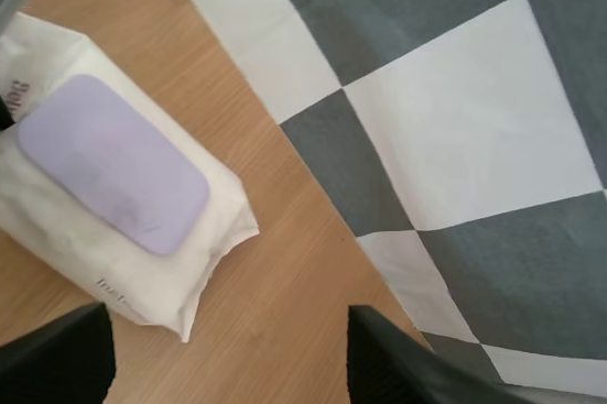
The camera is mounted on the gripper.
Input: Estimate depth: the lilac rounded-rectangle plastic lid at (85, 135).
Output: Depth: 9.4in.
